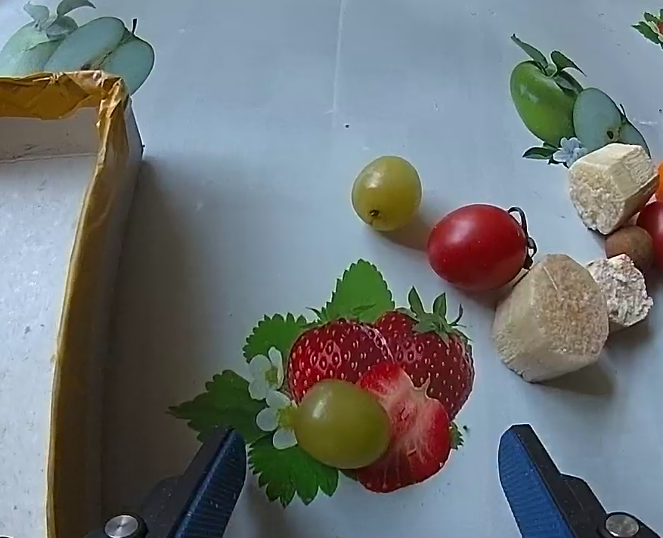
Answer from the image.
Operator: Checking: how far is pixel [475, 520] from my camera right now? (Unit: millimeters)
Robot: 124 mm
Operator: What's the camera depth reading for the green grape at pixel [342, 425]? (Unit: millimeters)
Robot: 117 mm
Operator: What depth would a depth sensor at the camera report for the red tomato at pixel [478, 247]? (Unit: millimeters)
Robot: 143 mm
